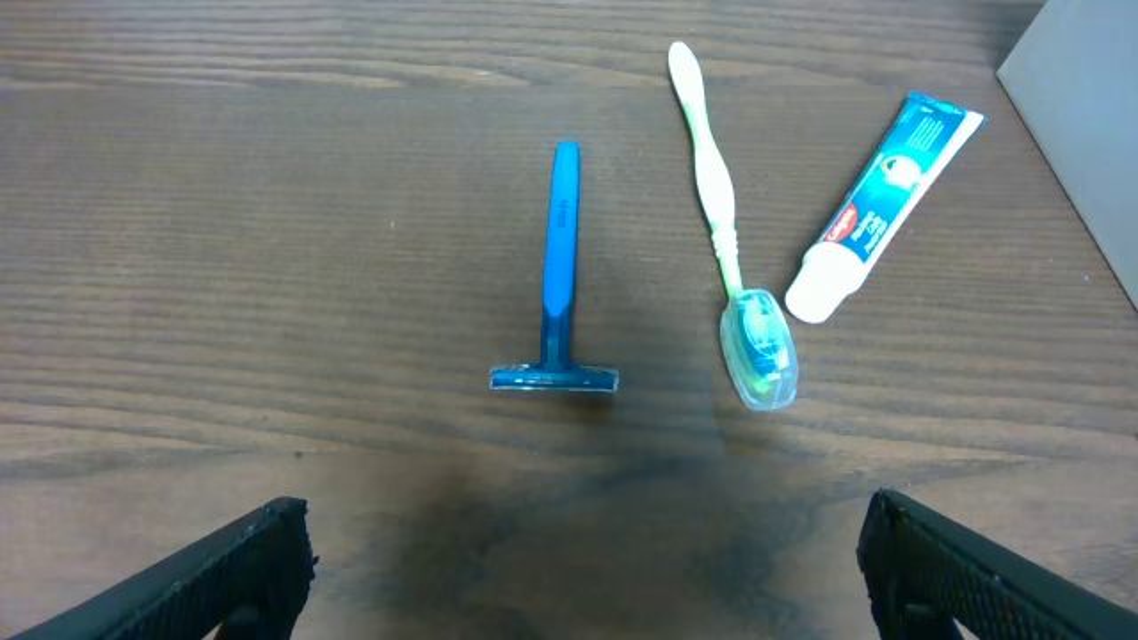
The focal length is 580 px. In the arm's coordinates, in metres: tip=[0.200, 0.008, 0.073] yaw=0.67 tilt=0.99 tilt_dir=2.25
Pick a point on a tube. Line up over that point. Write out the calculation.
Tube: pixel (934, 127)
Spot straight below the gripper: (570, 585)
Gap right in the image ~ 0.151 m
Gap up in the image ~ 0.174 m
Image right, in the arm's axes = (cos(yaw), sin(yaw)) = (cos(0.67), sin(0.67)) = (0.784, 0.621)
Image up, in the arm's axes = (-sin(yaw), cos(yaw)) = (-0.621, 0.784)
Move = gap right * image right + gap up * image up = 0.151 * (0.784, 0.621) + 0.174 * (-0.621, 0.784) = (0.010, 0.230) m
New position = tip + move = (0.200, 0.008) + (0.010, 0.230) = (0.210, 0.238) m
Length of the move = sqrt(0.010**2 + 0.230**2) = 0.230 m
Already lined up (within 0.02 m)? 0.230 >= 0.02, so no
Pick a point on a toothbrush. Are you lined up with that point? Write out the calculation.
Toothbrush: pixel (760, 356)
Spot straight below the gripper: (570, 585)
Gap right in the image ~ 0.060 m
Gap up in the image ~ 0.065 m
Image right, in the arm's axes = (cos(yaw), sin(yaw)) = (cos(0.67), sin(0.67)) = (0.784, 0.621)
Image up, in the arm's axes = (-sin(yaw), cos(yaw)) = (-0.621, 0.784)
Move = gap right * image right + gap up * image up = 0.060 * (0.784, 0.621) + 0.065 * (-0.621, 0.784) = (0.007, 0.088) m
New position = tip + move = (0.200, 0.008) + (0.007, 0.088) = (0.207, 0.096) m
Length of the move = sqrt(0.007**2 + 0.088**2) = 0.088 m
Lined up (within 0.02 m)? 0.088 >= 0.02, so no
